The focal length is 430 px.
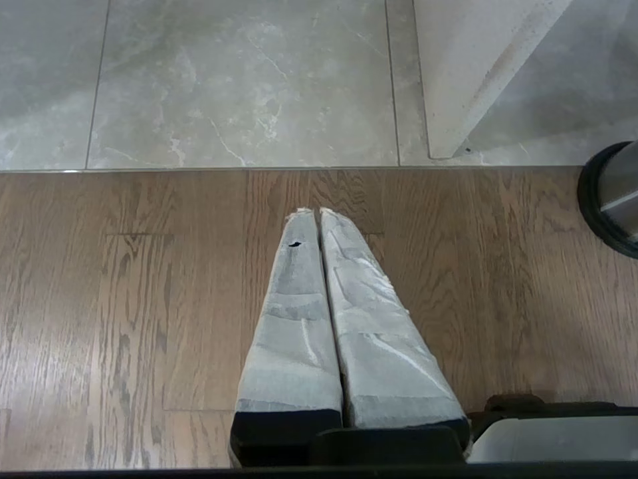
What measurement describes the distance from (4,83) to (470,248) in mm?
1003

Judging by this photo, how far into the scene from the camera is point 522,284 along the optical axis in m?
0.815

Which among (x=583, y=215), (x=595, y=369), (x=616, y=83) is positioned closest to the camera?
(x=595, y=369)

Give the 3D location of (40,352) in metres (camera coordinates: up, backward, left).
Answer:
(-0.198, -0.710, 0.489)

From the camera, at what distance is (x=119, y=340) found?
72.7 cm

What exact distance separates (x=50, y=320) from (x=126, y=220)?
223 mm

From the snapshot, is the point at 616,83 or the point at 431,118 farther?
the point at 616,83

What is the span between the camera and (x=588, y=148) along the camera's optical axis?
903 mm

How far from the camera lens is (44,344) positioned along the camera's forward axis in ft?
2.343

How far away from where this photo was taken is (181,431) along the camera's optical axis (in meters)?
0.696

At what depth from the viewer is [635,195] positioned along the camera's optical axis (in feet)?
2.488

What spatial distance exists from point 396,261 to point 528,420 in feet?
1.181

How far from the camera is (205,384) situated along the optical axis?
2.361 feet

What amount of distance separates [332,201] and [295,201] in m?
0.070

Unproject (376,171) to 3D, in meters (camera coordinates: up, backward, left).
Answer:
(0.131, -0.859, -0.109)

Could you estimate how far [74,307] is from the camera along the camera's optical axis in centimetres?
73.6

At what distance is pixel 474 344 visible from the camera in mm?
778

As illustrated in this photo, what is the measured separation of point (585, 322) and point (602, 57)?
56.6 centimetres

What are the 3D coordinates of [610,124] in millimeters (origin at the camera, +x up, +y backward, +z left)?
(230, -923, -579)

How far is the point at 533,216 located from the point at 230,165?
587 mm

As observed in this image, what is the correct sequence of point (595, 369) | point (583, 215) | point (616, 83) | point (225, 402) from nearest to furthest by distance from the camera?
point (225, 402), point (595, 369), point (583, 215), point (616, 83)

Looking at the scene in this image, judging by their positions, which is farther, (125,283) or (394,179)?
(394,179)

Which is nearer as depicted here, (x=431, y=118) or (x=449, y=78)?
(x=449, y=78)
